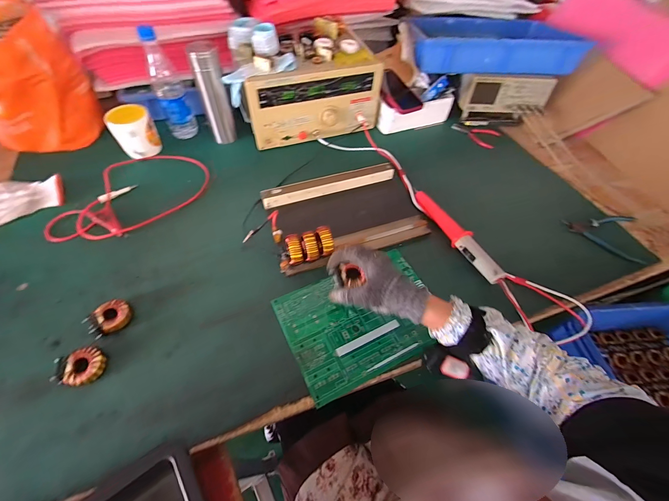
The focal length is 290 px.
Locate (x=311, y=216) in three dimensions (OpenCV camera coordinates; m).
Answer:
(-0.046, -0.068, 0.590)

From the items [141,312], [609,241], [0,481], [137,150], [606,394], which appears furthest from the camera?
[137,150]

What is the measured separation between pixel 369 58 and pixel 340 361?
2.203 feet

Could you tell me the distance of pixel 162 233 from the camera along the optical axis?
1.870 ft

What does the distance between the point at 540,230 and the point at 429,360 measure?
0.497 metres

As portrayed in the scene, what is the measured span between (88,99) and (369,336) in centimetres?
84.6

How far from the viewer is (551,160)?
69.9 cm

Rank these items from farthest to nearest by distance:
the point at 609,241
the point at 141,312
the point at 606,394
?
the point at 609,241, the point at 141,312, the point at 606,394

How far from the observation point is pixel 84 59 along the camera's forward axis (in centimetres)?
67.8

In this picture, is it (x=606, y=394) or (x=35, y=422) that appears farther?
(x=35, y=422)

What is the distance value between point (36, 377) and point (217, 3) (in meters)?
0.868

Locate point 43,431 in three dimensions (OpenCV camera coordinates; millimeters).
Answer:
(-364, 228, 369)

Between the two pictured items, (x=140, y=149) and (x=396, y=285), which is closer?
(x=396, y=285)

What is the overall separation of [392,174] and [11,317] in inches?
28.47

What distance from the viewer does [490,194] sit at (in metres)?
0.777

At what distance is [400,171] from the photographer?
0.699 meters

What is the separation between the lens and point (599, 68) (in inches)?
26.26

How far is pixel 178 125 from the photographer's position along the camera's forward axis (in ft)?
2.405

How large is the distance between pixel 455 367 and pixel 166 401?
0.390 m

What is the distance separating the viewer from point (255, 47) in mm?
639

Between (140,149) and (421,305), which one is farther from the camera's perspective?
(140,149)

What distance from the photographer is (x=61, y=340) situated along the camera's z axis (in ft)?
1.451

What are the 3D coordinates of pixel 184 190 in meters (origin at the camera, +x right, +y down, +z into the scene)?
(-0.329, -0.132, 0.644)
